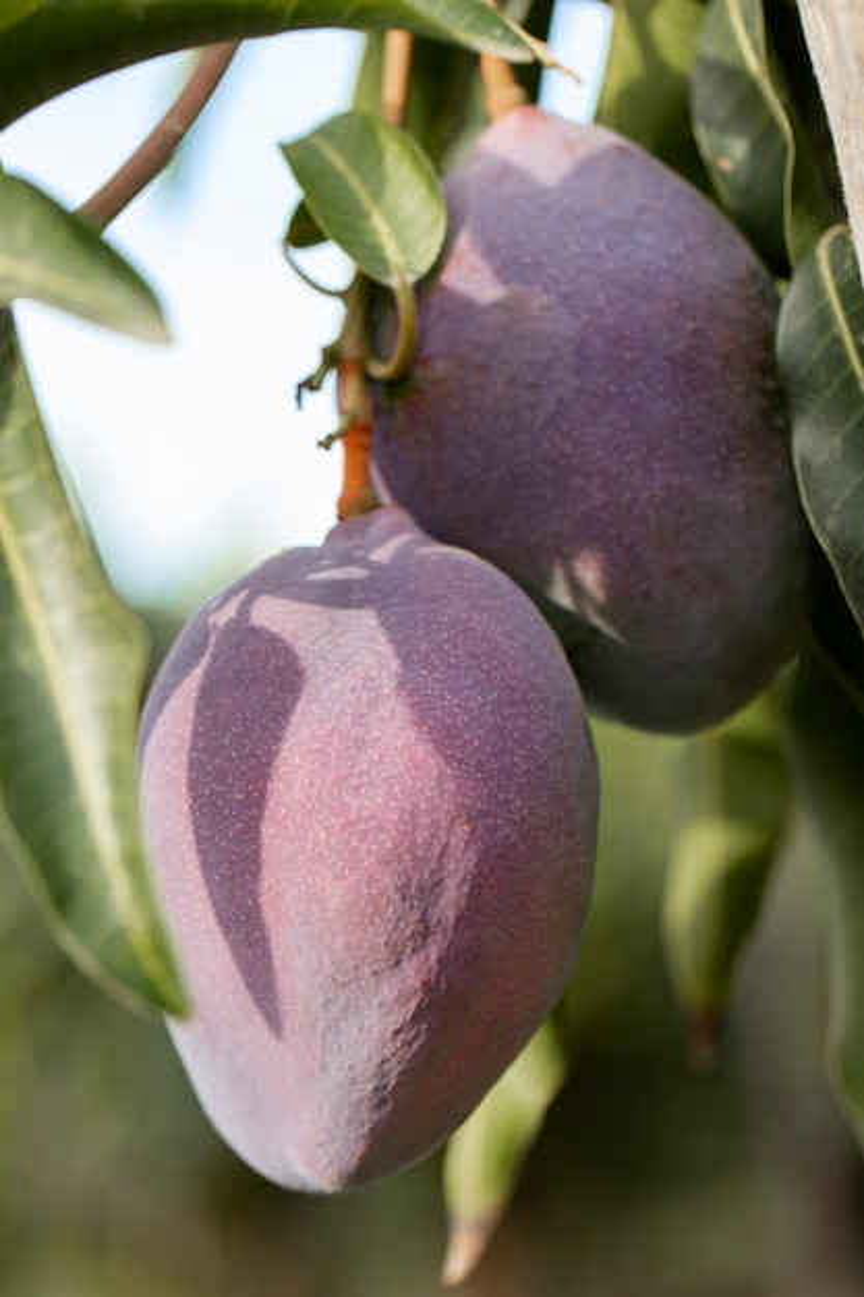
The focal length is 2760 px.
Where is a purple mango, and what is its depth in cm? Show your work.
Location: (365, 844)
Edges: (340, 1186), (390, 508)
Size in pixels = √((390 - 340)² + (1186 - 508)²) = 680 px
Actual size ≈ 11.7 cm
Distance from the camera = focal length · actual size / size in pixels = 2760 · 11.7 / 680 = 47.5 cm
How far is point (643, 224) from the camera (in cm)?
53.7
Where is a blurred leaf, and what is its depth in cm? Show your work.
Location: (722, 860)
Edges: (697, 1059), (763, 695)
Size in pixels = √((763 - 697)² + (1059 - 695)²) = 370 px
Actual size ≈ 9.7 cm
Distance from the camera = focal length · actual size / size in pixels = 2760 · 9.7 / 370 = 72.4 cm
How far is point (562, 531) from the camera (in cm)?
52.7
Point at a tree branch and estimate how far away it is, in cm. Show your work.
Location: (162, 137)
Edges: (96, 222), (237, 42)
Size in pixels = √((237 - 96)² + (222 - 42)²) = 229 px
Actual size ≈ 4.1 cm
Distance from the camera = focal length · actual size / size in pixels = 2760 · 4.1 / 229 = 49.4 cm
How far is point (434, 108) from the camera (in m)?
0.659
